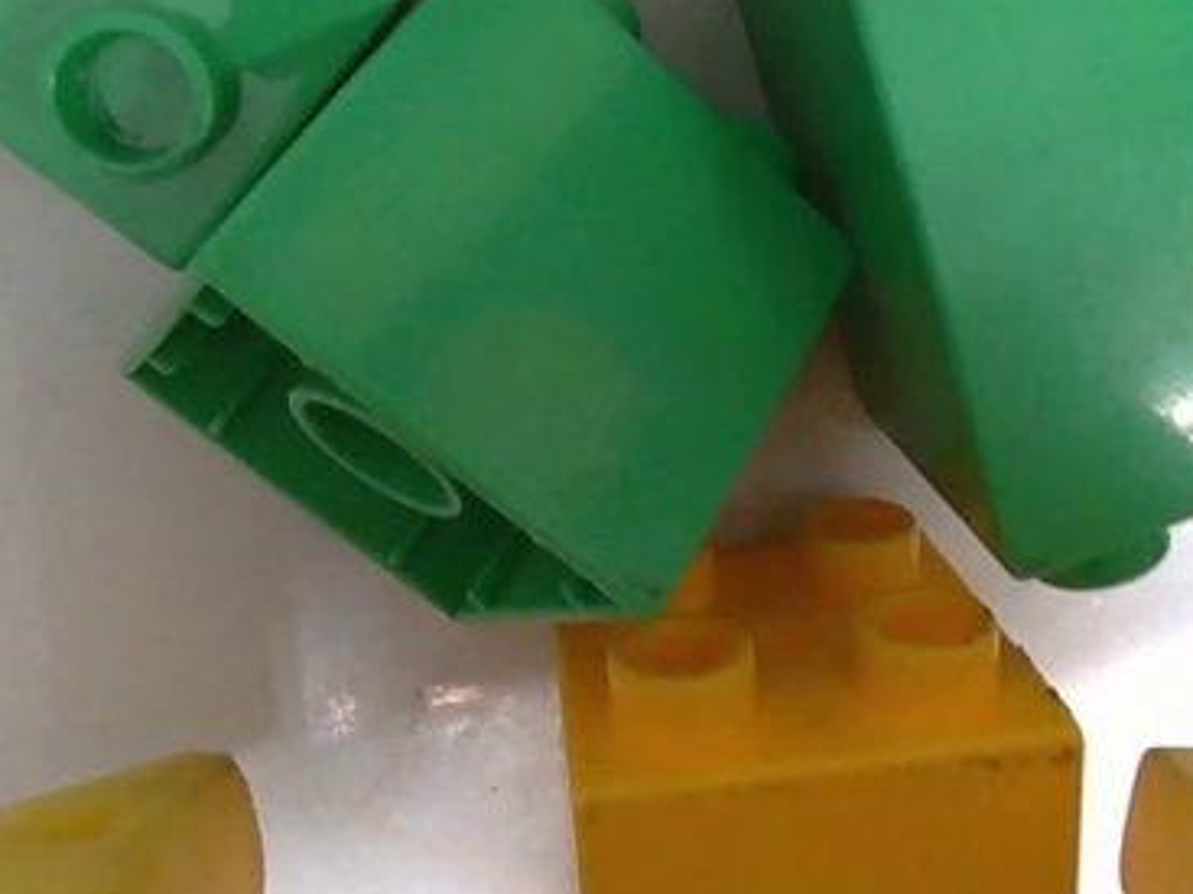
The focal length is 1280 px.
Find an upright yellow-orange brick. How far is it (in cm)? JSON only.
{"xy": [814, 850], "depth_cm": 7.7}
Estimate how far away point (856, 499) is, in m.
0.105
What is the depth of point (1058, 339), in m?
0.071
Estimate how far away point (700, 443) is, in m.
0.075
